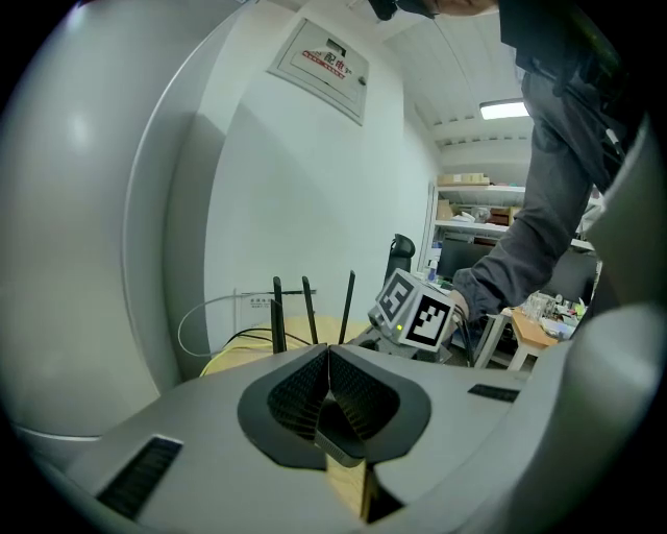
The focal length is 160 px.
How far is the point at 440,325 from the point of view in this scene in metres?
0.154

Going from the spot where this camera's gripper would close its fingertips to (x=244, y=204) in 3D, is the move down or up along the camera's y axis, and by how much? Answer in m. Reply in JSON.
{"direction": "up", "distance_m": 0.233}

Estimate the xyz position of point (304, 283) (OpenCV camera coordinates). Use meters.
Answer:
(-0.046, 0.032, 0.262)

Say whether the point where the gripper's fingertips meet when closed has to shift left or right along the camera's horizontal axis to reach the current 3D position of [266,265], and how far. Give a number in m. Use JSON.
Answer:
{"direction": "left", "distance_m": 0.226}

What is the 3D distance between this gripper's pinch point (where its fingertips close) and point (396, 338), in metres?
0.077

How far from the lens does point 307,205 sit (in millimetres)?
550

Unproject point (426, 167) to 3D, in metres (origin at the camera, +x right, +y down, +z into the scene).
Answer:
(1.225, -1.256, 1.660)

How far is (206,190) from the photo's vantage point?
1.141 ft

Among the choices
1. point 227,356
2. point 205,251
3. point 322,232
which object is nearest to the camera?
point 227,356

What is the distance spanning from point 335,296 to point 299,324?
247 mm

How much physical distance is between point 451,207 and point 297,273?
205.1 cm

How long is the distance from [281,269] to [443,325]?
1.617ft

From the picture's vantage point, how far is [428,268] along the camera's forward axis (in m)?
1.537

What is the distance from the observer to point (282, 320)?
15.8 centimetres

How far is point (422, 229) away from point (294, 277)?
1.818m

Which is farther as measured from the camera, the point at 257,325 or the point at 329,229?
the point at 329,229

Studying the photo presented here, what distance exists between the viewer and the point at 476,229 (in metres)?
1.439

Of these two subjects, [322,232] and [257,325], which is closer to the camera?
[257,325]

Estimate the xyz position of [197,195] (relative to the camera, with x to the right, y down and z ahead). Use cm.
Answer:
(-37.1, -19.1, 33.6)

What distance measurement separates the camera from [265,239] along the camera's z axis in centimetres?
48.3

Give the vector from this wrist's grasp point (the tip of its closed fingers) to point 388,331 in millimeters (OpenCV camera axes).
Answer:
(61, 28, 68)

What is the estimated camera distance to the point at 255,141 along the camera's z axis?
39.0 centimetres

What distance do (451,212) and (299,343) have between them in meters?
2.112

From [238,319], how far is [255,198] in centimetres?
39.8

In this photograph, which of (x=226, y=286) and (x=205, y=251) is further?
(x=226, y=286)

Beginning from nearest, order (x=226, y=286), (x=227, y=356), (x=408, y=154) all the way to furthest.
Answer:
(x=227, y=356) → (x=226, y=286) → (x=408, y=154)

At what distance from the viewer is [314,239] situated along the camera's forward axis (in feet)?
1.948
